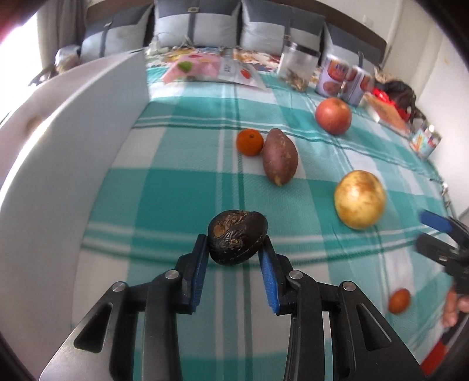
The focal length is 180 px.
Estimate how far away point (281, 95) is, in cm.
32.7
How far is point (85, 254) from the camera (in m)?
0.121
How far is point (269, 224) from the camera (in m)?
0.165
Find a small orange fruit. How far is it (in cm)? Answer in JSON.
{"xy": [249, 142], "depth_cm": 19.8}
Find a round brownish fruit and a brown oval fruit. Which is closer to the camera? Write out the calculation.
Round brownish fruit: pixel (359, 195), depth ≈ 14.2 cm
Brown oval fruit: pixel (236, 234), depth ≈ 10.3 cm
Compare the depths: 10.3 < 14.2
Closer to the camera: brown oval fruit
